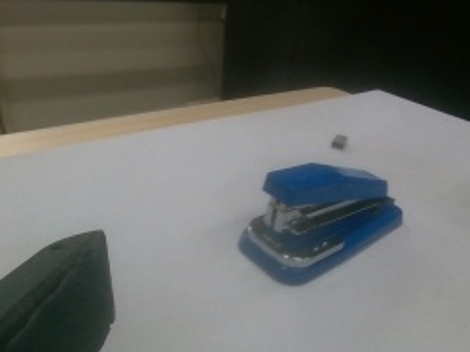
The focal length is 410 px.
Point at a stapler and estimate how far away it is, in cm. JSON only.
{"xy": [332, 212], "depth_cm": 27.8}
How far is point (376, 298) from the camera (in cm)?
25.2
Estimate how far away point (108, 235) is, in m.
0.28
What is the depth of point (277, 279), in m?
0.25
